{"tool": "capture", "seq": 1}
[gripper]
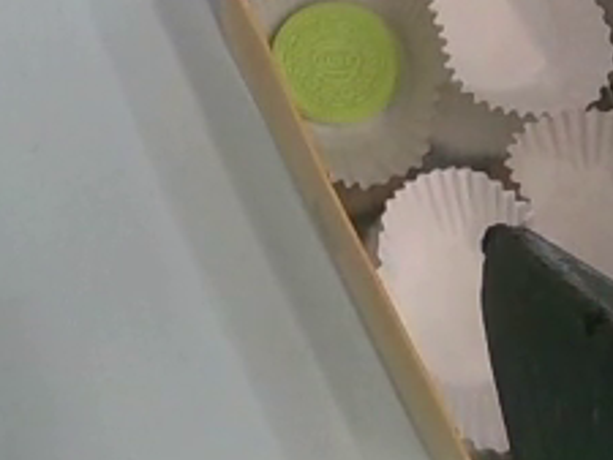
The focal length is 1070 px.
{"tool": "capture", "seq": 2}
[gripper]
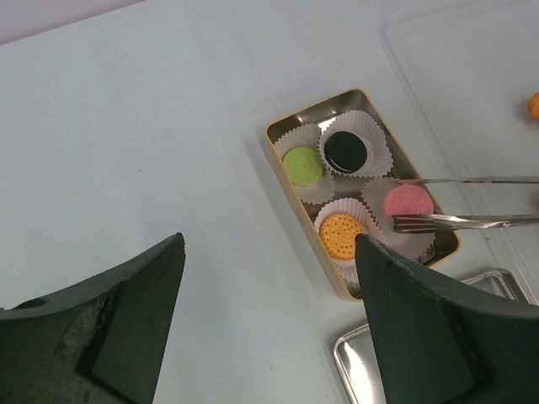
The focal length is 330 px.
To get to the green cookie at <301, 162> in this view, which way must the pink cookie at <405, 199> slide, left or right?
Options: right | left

left

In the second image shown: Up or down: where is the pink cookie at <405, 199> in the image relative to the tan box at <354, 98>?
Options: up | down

down

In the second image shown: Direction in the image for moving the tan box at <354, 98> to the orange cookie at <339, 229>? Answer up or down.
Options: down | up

down

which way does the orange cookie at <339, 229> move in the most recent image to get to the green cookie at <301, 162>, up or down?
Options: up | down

up

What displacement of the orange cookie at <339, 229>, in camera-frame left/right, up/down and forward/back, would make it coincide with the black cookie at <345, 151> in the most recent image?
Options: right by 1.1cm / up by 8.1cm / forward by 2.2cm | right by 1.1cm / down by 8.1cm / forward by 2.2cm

right by 1.1cm / up by 8.1cm / forward by 2.2cm

